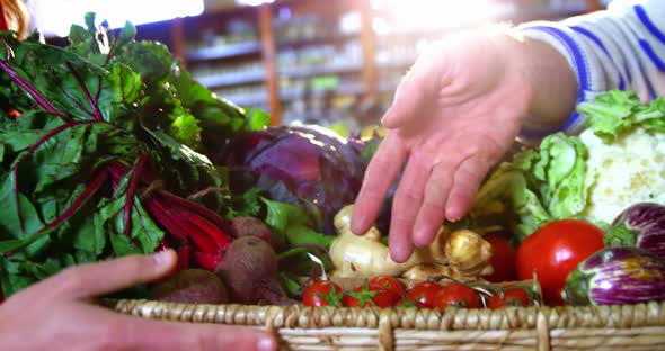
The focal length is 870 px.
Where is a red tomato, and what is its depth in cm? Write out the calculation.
Location: (557, 254)
Endpoints: (521, 279), (590, 223)
Apparent size = sqrt((590 - 521)^2 + (279 - 223)^2) = 89 px
Real size ≈ 7.1 cm
Distance from the camera = focal length * real size / apparent size = 870 * 7.1 / 89 = 69.4 cm
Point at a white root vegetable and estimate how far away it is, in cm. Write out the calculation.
Location: (381, 261)
Endpoints: (330, 250), (490, 255)
Apparent size = sqrt((490 - 330)^2 + (255 - 250)^2) = 160 px
Real size ≈ 13.4 cm
Distance from the camera = focal length * real size / apparent size = 870 * 13.4 / 160 = 72.9 cm
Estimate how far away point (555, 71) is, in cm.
80.5
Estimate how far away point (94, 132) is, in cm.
64.3
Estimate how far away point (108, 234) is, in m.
0.647
